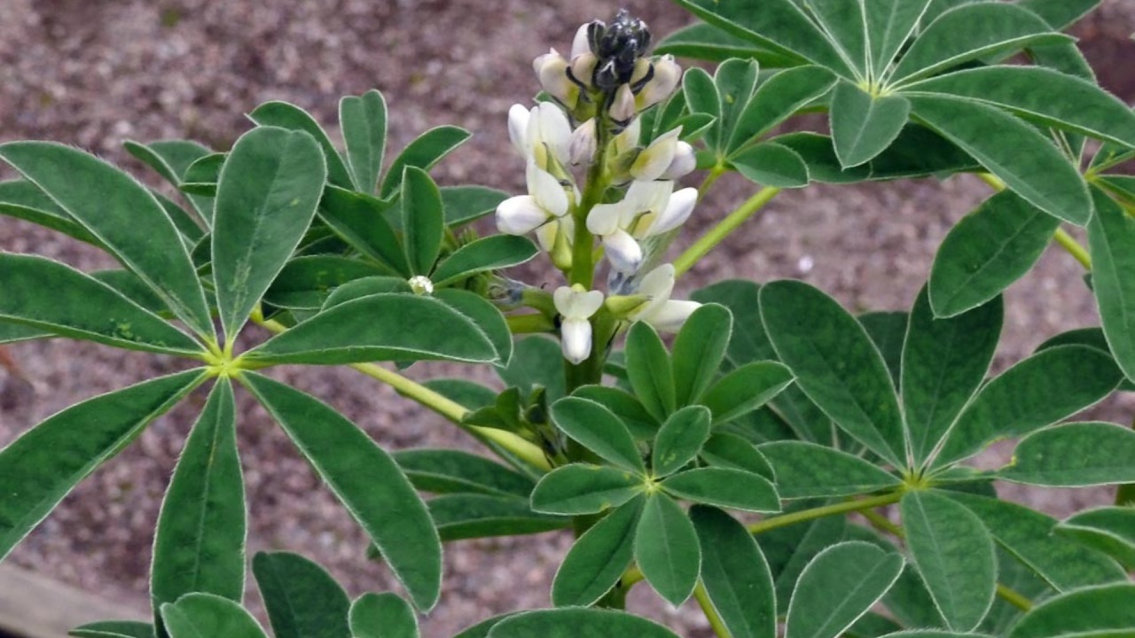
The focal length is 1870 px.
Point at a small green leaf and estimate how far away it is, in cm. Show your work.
Location: (378, 335)
Endpoints: (244, 355), (481, 330)
Size in pixels = √((481 − 244)² + (355 − 330)²) = 238 px
True size ≈ 4.2 cm
Distance from the camera = focal length × true size / size in pixels = 1870 × 4.2 / 238 = 33.0 cm
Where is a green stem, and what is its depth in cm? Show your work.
Location: (724, 229)
Endpoints: (674, 270), (774, 188)
Size in pixels = √((774 − 674)² + (270 − 188)²) = 129 px
True size ≈ 2.7 cm
Distance from the camera = focal length × true size / size in pixels = 1870 × 2.7 / 129 = 39.1 cm
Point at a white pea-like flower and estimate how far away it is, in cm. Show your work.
Location: (575, 319)
Endpoints: (575, 362), (576, 283)
Size in pixels = √((576 − 575)² + (362 − 283)²) = 79 px
True size ≈ 1.5 cm
Distance from the camera = focal length × true size / size in pixels = 1870 × 1.5 / 79 = 35.5 cm
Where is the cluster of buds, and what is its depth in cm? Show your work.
Location: (608, 161)
Endpoints: (588, 355), (595, 21)
Size in pixels = √((595 − 588)² + (355 − 21)²) = 334 px
True size ≈ 6.1 cm
Distance from the camera = focal length × true size / size in pixels = 1870 × 6.1 / 334 = 34.2 cm
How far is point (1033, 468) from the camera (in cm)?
37.1
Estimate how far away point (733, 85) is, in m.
0.392
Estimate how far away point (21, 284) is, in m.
0.337
